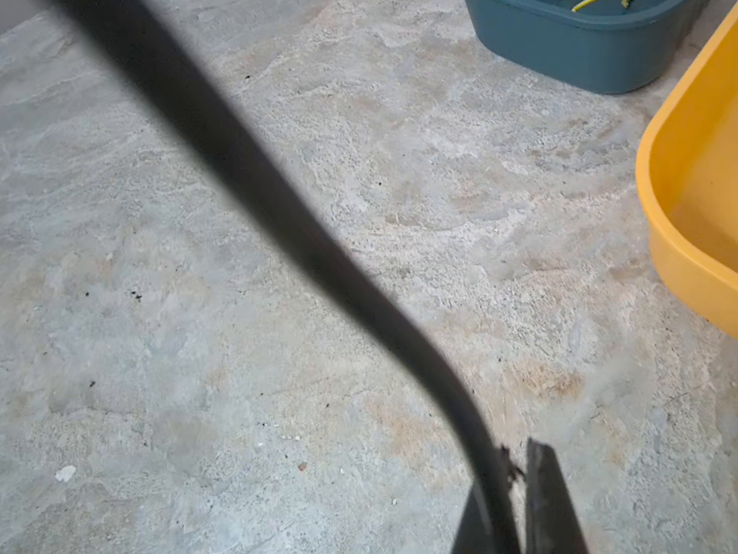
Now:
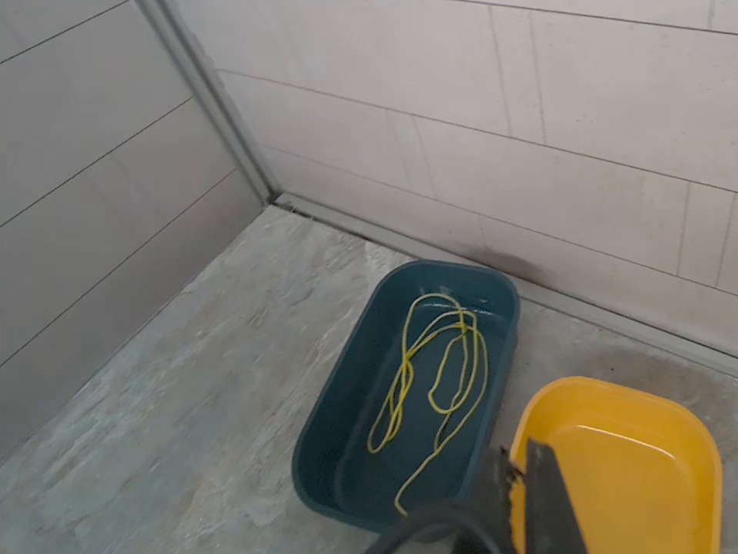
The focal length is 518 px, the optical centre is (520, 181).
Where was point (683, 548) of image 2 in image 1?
out of view
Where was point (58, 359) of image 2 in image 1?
out of view
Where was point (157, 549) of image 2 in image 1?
[277, 44]
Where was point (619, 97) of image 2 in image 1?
out of view
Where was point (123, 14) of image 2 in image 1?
out of view
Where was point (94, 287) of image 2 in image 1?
out of view
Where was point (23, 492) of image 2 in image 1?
out of view
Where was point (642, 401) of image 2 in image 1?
out of view
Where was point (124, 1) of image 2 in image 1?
out of view
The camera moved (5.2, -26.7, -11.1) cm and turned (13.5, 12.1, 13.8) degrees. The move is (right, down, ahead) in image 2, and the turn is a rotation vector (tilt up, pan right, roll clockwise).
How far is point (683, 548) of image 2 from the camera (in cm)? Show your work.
In image 1: out of view, so can't triangulate
Depth by eye ~ 42.2 cm
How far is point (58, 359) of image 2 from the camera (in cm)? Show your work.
In image 1: out of view, so can't triangulate
Depth by eye ~ 63.9 cm
